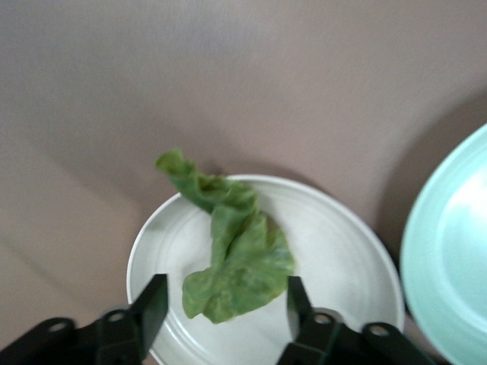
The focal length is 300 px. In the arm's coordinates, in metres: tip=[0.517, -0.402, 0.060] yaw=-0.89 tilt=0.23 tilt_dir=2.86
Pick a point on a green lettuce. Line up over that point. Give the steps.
Green lettuce: at (249, 270)
Going straight down, the gripper lands at: (238, 272)
Offset right in the image ≈ 0.008 m
Offset up in the image ≈ 0.002 m
Image right, in the arm's axes = (cos(yaw), sin(yaw)) = (cos(-0.89), sin(-0.89)) = (0.629, -0.777)
Image up, in the arm's axes = (-sin(yaw), cos(yaw)) = (0.777, 0.629)
Move = offset right × image right + offset up × image up = 0.008 × (0.629, -0.777) + 0.002 × (0.777, 0.629) = (0.007, -0.005) m
New position = tip + move = (0.517, -0.402) + (0.007, -0.005) = (0.524, -0.407) m
Length of the move = √(0.007² + (-0.005)²) = 0.009 m
Lined up already (within 0.02 m)? 0.009 < 0.02, so yes
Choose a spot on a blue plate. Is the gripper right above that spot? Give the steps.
Blue plate: at (444, 254)
Going straight down, the gripper lands at: (238, 272)
Offset right in the image ≈ 0.127 m
Offset up in the image ≈ 0.013 m
Image right, in the arm's axes = (cos(yaw), sin(yaw)) = (cos(-0.89), sin(-0.89)) = (0.629, -0.777)
Image up, in the arm's axes = (-sin(yaw), cos(yaw)) = (0.777, 0.629)
Move = offset right × image right + offset up × image up = 0.127 × (0.629, -0.777) + 0.013 × (0.777, 0.629) = (0.090, -0.091) m
New position = tip + move = (0.517, -0.402) + (0.090, -0.091) = (0.607, -0.493) m
Length of the move = √(0.090² + (-0.091)²) = 0.128 m
Lined up (within 0.02 m)? 0.128 ≥ 0.02, so no
